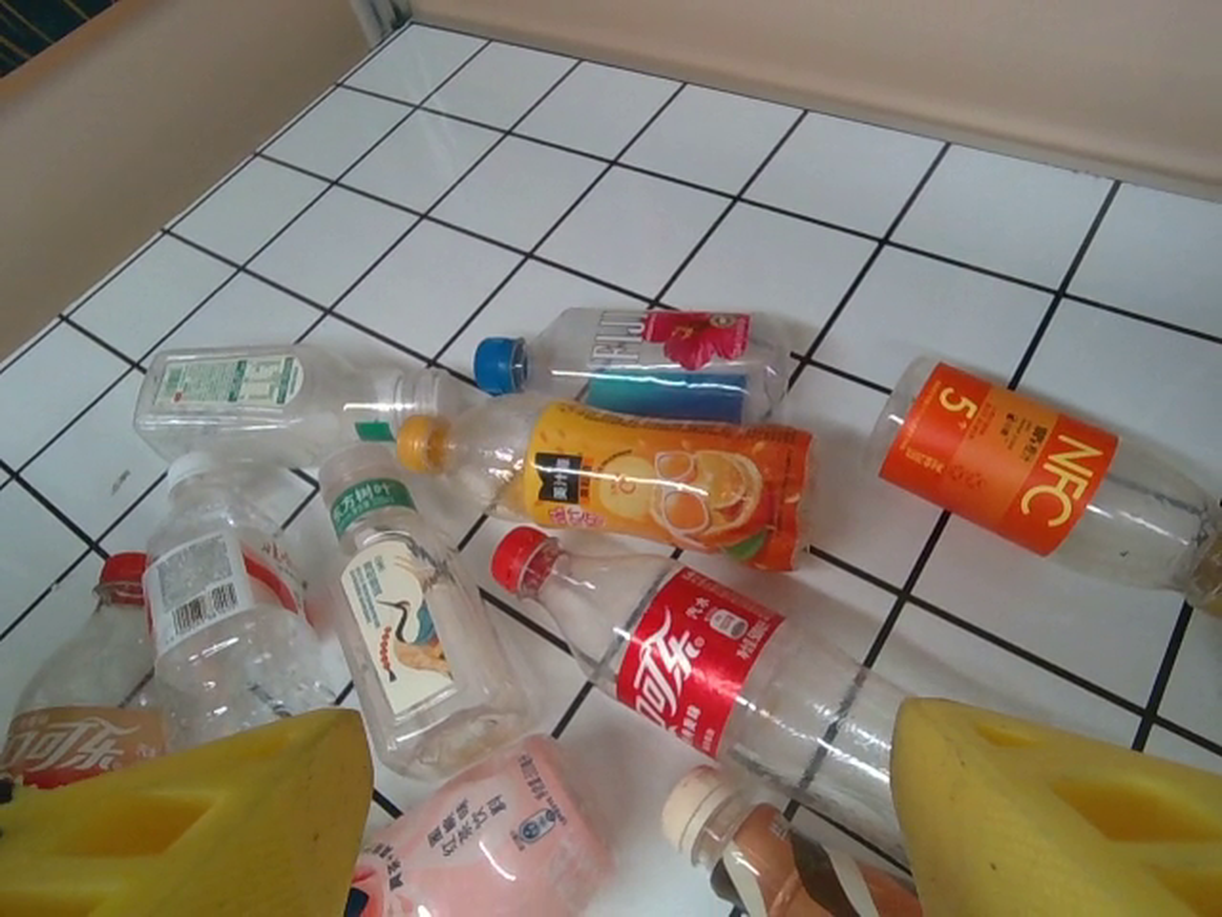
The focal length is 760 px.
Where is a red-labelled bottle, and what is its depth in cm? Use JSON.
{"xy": [705, 679], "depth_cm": 27.4}
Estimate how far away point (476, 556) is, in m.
0.39
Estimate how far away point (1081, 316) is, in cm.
39.5
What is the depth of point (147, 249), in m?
0.58
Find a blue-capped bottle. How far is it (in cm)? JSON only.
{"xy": [631, 352], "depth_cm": 37.0}
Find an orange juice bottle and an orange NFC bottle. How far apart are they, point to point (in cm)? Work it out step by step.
Orange juice bottle: pixel (657, 478), depth ≈ 32.5 cm
Orange NFC bottle: pixel (1033, 469), depth ≈ 29.6 cm
Difference across the image ≈ 14.7 cm
Depth difference = 32.5 - 29.6 = 2.9 cm
Total distance = sqrt(difference across the image^2 + depth difference^2) = sqrt(14.7^2 + 2.9^2) = 15.0 cm
